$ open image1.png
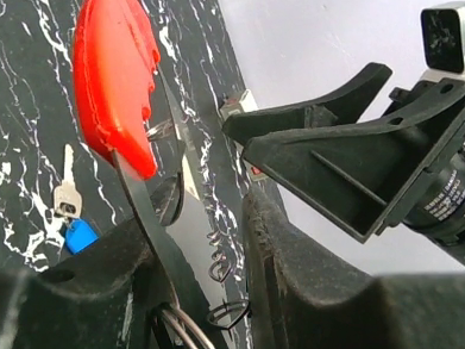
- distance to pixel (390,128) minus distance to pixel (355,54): -47.8 cm.
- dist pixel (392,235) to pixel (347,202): 56.2 cm.
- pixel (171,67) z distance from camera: 51.4 cm.
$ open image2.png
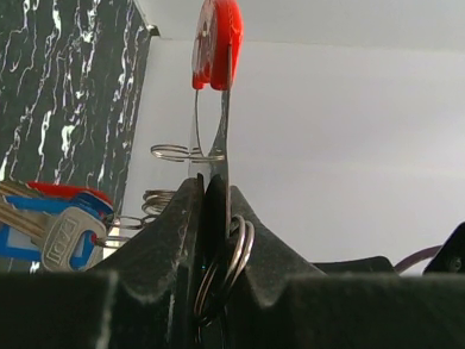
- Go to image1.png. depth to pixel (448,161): 25.7 cm.
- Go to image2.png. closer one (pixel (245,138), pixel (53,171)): Pixel (53,171).
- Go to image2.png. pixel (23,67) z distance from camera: 45.3 cm.
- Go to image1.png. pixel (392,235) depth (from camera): 77.6 cm.
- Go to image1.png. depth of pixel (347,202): 25.5 cm.
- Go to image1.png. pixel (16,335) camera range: 4.0 cm.
